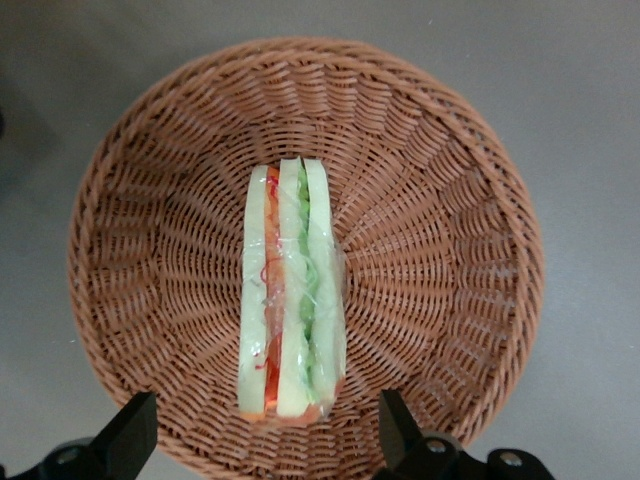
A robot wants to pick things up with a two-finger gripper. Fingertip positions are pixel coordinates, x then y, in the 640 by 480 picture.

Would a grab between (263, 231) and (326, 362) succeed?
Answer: No

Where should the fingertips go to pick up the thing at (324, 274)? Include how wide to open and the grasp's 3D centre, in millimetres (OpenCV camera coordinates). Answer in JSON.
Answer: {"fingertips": [[218, 302], [377, 310]], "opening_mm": 84, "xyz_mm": [-14, 32, 203]}

